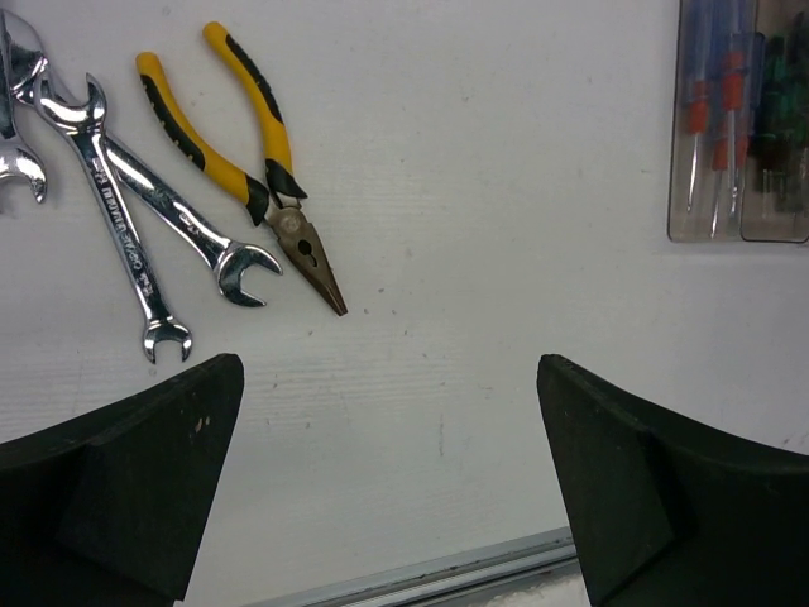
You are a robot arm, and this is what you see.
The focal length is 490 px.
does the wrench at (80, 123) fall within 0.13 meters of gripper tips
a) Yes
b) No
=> b) No
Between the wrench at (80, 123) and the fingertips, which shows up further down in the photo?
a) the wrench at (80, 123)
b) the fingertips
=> b) the fingertips
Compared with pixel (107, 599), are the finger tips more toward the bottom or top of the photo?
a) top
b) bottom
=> a) top
